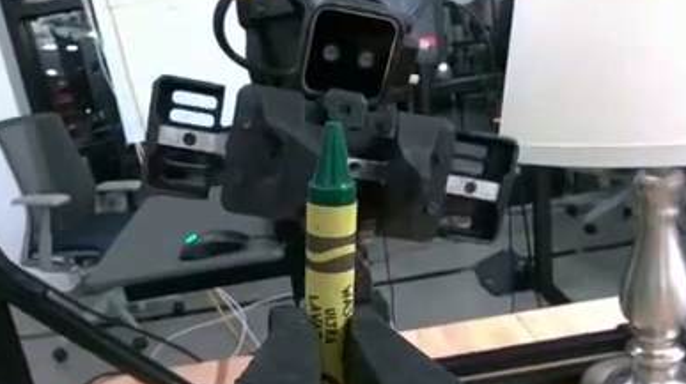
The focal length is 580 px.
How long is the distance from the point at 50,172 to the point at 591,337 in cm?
268.2

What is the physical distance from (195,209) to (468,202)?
3.618ft

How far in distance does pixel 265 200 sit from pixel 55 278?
9.206ft

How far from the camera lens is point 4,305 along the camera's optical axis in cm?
54.0

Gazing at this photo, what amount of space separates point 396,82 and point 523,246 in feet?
9.965

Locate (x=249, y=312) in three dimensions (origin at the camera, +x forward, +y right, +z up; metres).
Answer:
(2.835, -0.475, -0.608)

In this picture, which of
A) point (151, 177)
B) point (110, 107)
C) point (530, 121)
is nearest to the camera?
point (151, 177)

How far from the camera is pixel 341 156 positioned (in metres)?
0.099

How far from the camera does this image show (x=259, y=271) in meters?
1.012

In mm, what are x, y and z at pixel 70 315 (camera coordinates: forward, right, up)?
(562, -283, -128)

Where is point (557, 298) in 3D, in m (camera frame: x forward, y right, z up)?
(2.687, 0.971, -0.489)

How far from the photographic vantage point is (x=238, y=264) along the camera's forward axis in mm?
992

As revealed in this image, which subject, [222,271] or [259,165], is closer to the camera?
[259,165]

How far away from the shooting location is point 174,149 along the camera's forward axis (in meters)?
0.278

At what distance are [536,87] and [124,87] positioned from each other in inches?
118.66

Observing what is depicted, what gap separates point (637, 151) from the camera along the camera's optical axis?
1.325ft

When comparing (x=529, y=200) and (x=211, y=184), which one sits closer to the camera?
(x=211, y=184)

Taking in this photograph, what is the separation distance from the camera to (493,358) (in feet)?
2.241

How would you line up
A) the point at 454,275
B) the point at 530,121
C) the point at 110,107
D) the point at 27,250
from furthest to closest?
the point at 110,107 → the point at 454,275 → the point at 27,250 → the point at 530,121

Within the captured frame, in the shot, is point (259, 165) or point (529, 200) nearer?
point (259, 165)

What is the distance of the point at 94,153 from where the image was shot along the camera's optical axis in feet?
11.196

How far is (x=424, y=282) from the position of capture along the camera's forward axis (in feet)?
9.859

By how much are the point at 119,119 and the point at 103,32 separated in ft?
1.614
